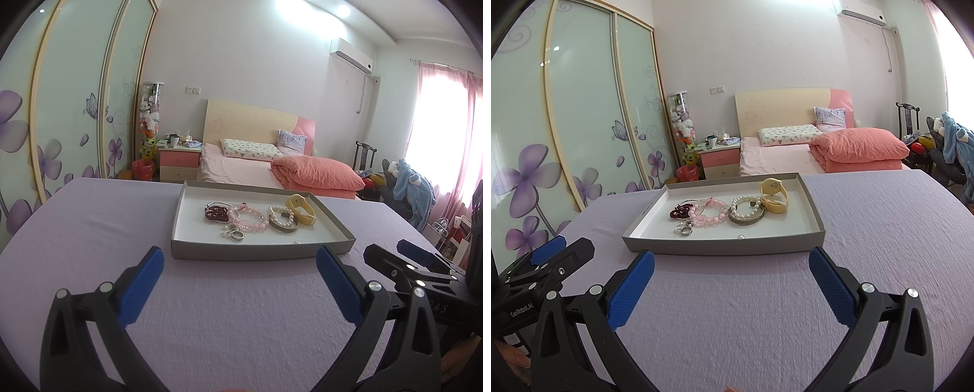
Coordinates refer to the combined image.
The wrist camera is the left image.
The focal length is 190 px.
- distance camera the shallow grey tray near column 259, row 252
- The camera is 259 mm from the shallow grey tray near column 259, row 252.
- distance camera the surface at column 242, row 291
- The camera is 216 mm from the surface at column 242, row 291.
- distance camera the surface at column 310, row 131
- The camera is 2341 mm from the surface at column 310, row 131.
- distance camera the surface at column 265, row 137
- The camera is 2249 mm from the surface at column 265, row 137.
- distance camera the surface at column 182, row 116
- The camera is 1995 mm from the surface at column 182, row 116.
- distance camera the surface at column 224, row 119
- The camera is 2063 mm from the surface at column 224, row 119.
